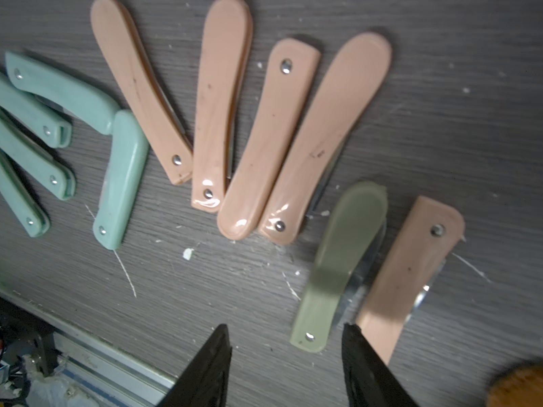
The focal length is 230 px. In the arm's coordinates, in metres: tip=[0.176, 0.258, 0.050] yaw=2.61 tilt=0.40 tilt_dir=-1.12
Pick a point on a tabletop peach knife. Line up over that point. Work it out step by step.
Tabletop peach knife: at (227, 26)
Where the gripper would land: (314, 289)
Gap right in the picture ≈ -0.043 m
Gap up in the picture ≈ 0.121 m
Picture right, in the arm's axes = (cos(yaw), sin(yaw)) = (cos(2.61), sin(2.61)) = (-0.862, 0.507)
Picture up, in the arm's axes = (-sin(yaw), cos(yaw)) = (-0.507, -0.862)
Move = gap right · picture right + gap up · picture up = -0.043 · (-0.862, 0.507) + 0.121 · (-0.507, -0.862) = (-0.024, -0.126) m
Target = tip + move = (0.176, 0.258) + (-0.024, -0.126) = (0.152, 0.132) m
Distance to move = √((-0.024)² + (-0.126)²) = 0.128 m
Lined up before the move (within 0.02 m)? 0.128 ≥ 0.02, so no
